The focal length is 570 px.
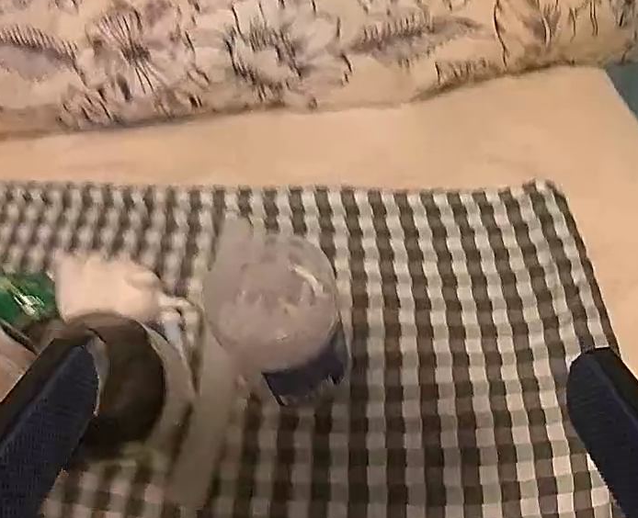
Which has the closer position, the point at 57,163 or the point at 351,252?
the point at 351,252

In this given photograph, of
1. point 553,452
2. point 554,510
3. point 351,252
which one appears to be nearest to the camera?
point 554,510

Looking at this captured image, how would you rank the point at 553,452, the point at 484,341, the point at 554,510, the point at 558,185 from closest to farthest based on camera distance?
the point at 554,510, the point at 553,452, the point at 484,341, the point at 558,185

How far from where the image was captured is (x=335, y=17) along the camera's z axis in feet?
1.471

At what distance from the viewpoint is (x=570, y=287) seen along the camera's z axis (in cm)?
33.1

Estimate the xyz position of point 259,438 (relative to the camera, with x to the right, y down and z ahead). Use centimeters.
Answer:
(-3.2, 9.7, 29.5)

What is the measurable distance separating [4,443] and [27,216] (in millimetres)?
386

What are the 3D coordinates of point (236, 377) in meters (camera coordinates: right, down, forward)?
(-0.047, 0.068, 0.320)

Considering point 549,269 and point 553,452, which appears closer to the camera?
point 553,452

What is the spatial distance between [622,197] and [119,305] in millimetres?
372

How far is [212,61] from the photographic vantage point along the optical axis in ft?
1.466

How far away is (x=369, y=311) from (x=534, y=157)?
20.9 centimetres

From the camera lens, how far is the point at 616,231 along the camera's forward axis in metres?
0.378

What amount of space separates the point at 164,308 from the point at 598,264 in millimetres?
283

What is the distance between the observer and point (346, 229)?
0.388 metres

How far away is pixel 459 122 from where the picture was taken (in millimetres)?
479

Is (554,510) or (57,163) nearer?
(554,510)

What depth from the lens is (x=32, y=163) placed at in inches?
18.05

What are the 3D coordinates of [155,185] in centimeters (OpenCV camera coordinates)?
(-12.9, -5.6, 43.5)

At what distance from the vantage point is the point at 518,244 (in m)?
0.368

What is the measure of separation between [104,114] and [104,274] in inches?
8.20

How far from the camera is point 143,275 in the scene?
32.0 centimetres

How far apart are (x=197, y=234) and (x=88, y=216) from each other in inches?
3.70
